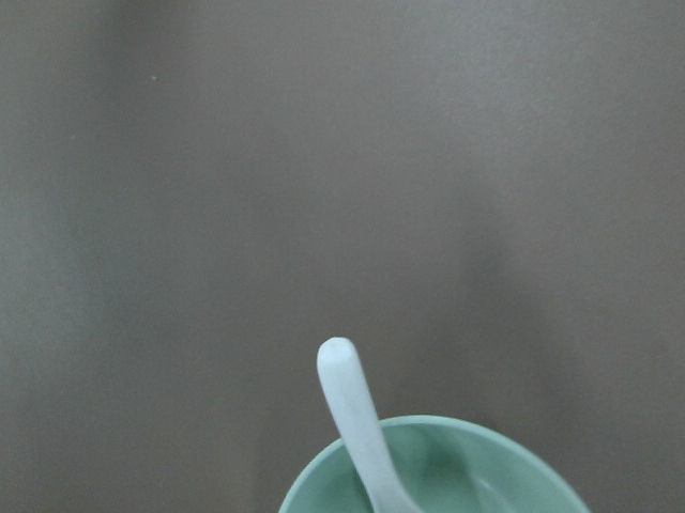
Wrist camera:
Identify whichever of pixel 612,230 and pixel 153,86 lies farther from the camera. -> pixel 153,86
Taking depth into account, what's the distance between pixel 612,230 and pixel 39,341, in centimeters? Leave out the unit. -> 34.5
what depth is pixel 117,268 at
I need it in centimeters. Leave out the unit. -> 31.4
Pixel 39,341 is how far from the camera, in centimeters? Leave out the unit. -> 32.2
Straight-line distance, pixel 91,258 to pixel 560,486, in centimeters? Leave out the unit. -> 29.2
